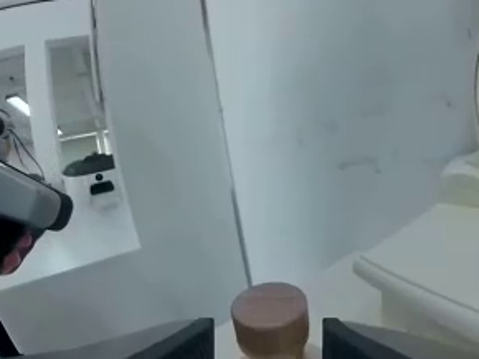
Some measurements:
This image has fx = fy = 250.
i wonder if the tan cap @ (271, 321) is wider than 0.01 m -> yes
